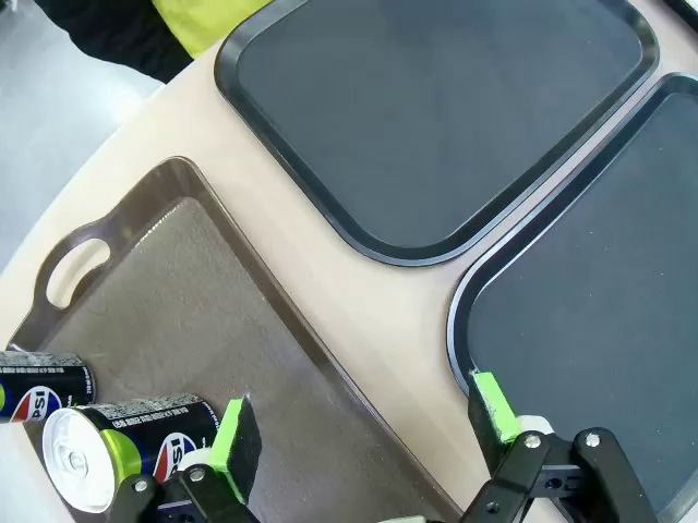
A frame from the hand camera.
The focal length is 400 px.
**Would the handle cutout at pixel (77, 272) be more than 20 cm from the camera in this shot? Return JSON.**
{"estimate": true}

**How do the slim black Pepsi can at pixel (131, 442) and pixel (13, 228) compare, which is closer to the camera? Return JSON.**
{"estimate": "slim black Pepsi can at pixel (131, 442)"}

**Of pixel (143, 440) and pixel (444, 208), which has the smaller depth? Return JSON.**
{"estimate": "pixel (143, 440)"}

